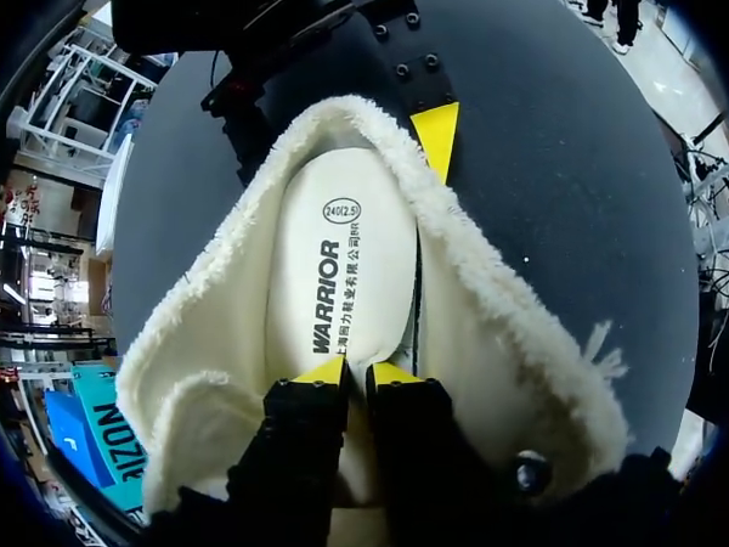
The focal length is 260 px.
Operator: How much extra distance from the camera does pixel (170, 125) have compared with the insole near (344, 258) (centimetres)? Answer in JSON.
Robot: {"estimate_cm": 13.1}
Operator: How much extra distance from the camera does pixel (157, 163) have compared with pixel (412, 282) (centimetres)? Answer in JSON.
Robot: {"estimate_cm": 13.5}
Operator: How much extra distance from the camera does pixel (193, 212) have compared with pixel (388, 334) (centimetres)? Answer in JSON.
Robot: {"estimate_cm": 8.3}
